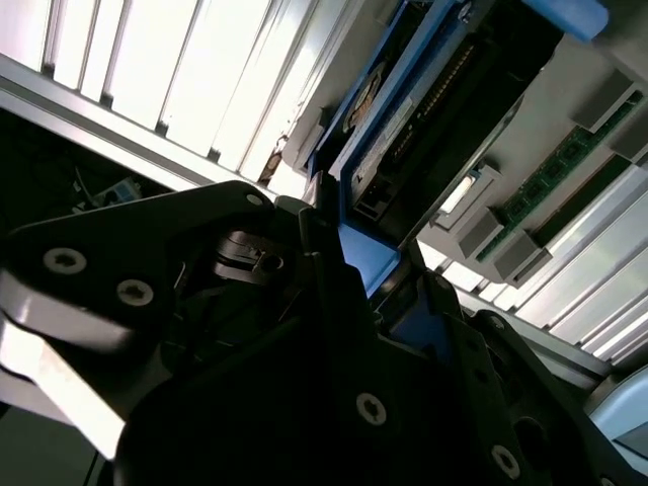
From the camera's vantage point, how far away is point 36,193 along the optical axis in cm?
123.6

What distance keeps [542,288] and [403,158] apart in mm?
268

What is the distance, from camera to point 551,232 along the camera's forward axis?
0.286 m

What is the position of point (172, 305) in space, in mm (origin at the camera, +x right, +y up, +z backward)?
(-27, -11, -71)

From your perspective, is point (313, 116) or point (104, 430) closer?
point (104, 430)

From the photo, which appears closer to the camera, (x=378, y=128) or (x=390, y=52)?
(x=378, y=128)

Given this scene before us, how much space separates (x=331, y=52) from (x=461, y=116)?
0.160m

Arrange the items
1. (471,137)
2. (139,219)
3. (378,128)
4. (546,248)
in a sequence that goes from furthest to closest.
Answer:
(546,248)
(378,128)
(471,137)
(139,219)

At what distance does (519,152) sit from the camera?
0.269 metres

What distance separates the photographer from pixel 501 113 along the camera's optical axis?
113 mm

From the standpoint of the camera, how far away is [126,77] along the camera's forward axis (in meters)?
0.264

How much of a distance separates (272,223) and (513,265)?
0.237 metres

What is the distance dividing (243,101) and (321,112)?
0.054 m

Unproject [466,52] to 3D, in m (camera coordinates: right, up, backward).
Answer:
(0.041, 0.054, -0.114)

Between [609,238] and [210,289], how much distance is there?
0.324 meters

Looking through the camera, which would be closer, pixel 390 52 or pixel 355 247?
pixel 355 247

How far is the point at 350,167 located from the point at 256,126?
5.51 inches

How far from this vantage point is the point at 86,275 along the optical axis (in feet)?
0.218

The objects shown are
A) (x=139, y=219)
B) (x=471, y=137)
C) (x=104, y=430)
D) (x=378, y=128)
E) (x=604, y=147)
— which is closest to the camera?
(x=104, y=430)

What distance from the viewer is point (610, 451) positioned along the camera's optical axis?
0.089 m

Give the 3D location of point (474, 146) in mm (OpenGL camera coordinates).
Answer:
(45, 28, -118)

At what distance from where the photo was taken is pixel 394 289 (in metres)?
0.133

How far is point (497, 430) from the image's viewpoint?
0.073 m
